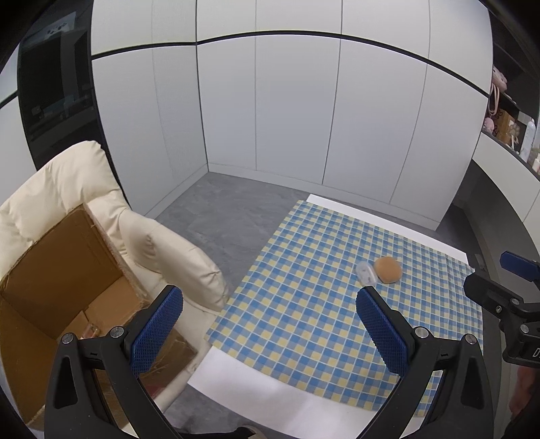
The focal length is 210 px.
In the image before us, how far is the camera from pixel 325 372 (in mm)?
256

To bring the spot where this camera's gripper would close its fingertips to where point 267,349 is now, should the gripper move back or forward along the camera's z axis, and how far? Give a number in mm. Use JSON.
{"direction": "forward", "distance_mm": 157}

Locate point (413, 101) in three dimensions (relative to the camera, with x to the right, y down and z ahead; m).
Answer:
(0.762, -0.666, 0.735)

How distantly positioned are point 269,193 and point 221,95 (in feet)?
2.47

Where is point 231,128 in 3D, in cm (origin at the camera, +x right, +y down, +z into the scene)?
(-25.6, -68.1, 128.0)

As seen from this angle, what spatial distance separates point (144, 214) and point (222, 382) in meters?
1.14

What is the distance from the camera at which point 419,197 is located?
1.06m

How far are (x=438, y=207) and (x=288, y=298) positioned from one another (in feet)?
4.31

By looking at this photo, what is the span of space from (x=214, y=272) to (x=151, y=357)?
27.8 cm

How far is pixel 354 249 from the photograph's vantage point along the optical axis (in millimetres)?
439

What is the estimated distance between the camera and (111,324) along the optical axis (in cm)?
31.1

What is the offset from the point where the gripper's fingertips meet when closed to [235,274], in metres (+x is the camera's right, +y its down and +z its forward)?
(-0.154, 0.179, 0.802)

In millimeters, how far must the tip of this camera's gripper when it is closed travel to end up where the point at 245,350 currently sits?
222

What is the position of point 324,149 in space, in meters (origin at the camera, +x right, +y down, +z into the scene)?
(0.333, -0.473, 1.154)

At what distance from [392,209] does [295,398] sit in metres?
1.32

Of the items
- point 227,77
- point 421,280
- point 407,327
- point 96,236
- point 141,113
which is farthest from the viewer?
point 227,77

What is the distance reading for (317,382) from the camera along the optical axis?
0.24m

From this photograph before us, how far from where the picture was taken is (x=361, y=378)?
24.1 centimetres

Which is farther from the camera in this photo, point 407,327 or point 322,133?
point 322,133

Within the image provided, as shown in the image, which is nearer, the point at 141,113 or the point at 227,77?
the point at 141,113

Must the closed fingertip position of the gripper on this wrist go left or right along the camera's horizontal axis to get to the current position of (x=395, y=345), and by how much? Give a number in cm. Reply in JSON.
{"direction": "right", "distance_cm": 5.1}

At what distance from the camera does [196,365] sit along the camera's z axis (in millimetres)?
313

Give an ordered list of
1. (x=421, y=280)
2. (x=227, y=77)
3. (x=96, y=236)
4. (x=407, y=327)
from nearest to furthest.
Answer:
(x=407, y=327) < (x=96, y=236) < (x=421, y=280) < (x=227, y=77)

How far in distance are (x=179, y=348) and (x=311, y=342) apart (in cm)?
20.7

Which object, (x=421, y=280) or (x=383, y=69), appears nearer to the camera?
(x=421, y=280)

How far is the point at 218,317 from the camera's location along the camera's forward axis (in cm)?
33.2

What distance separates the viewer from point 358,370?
0.25m
